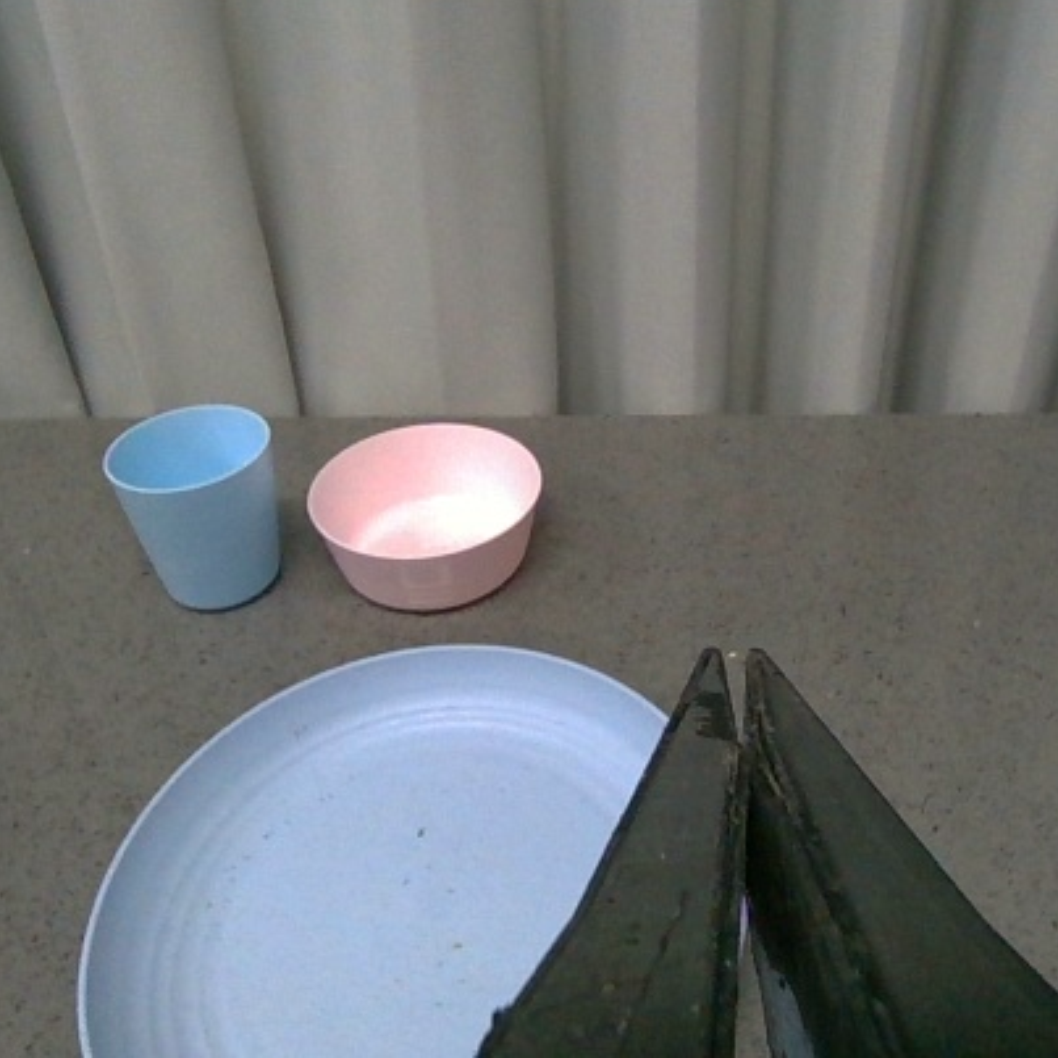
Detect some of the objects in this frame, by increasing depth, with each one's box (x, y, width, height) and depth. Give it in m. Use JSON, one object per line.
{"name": "white plate", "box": [79, 646, 585, 412], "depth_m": 0.390}
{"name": "light blue cup", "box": [102, 404, 179, 205], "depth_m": 0.508}
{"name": "pink bowl", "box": [307, 423, 234, 189], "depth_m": 0.579}

